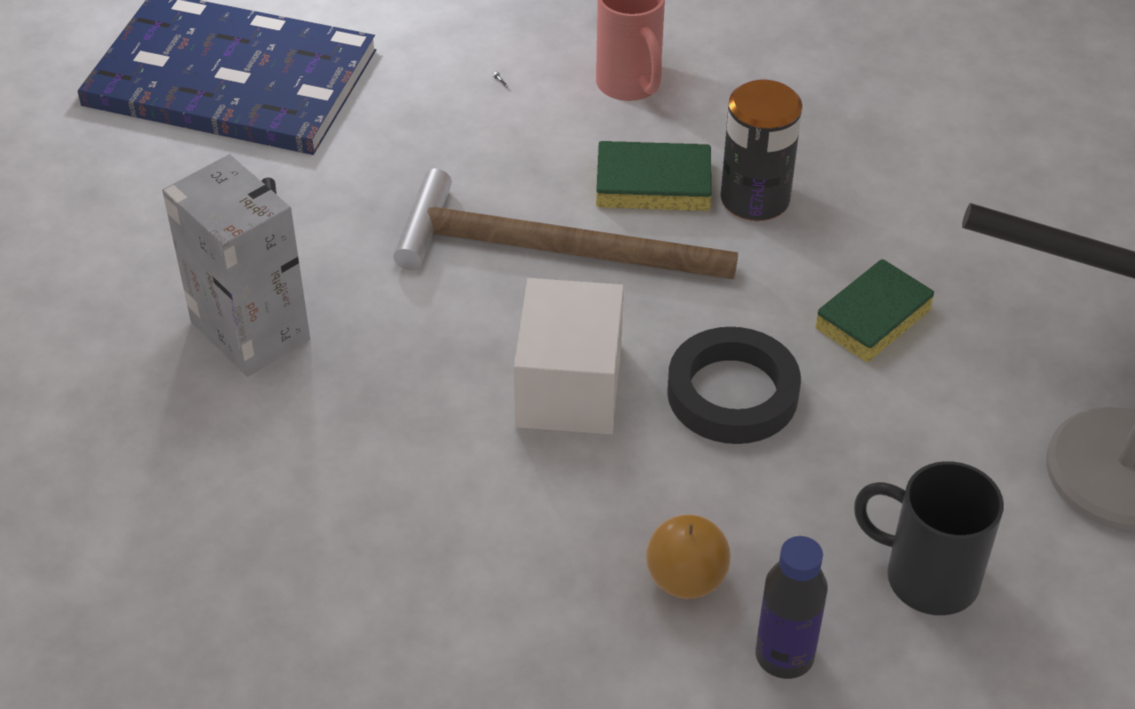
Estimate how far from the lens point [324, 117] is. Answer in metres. Around 1.78 m.
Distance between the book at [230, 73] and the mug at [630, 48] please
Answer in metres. Just about 0.40 m.
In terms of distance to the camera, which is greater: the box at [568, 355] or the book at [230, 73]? The farther one is the book.
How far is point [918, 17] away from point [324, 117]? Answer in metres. The distance is about 0.63 m.
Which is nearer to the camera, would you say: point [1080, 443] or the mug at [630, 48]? The nearer one is point [1080, 443].
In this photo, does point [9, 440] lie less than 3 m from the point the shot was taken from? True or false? True.
